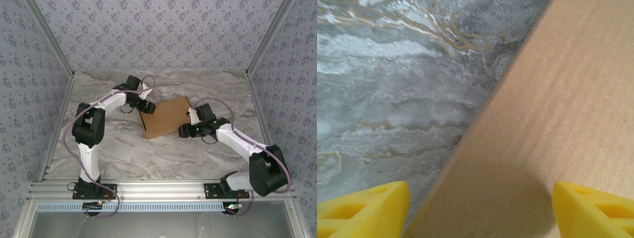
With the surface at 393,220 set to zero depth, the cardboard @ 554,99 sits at 2.7 centimeters.
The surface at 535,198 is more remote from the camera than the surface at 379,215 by 3.0 centimeters.
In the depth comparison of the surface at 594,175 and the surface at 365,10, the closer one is the surface at 594,175.
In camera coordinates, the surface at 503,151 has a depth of 9.7 centimeters.
